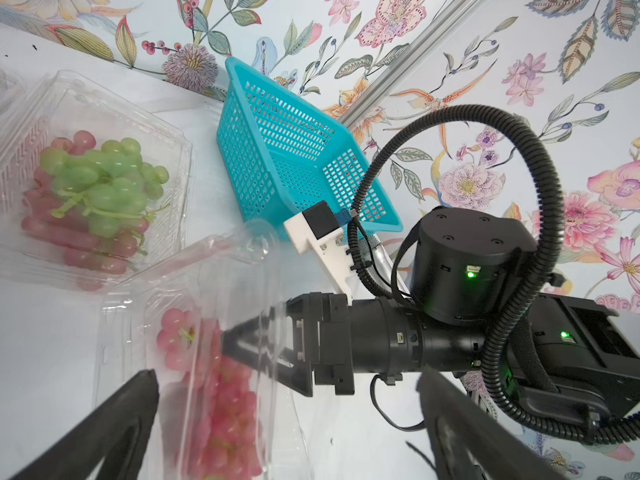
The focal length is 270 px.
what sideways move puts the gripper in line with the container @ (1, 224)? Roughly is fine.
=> Left by 22 centimetres
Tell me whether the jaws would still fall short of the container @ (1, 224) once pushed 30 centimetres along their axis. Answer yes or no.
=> No
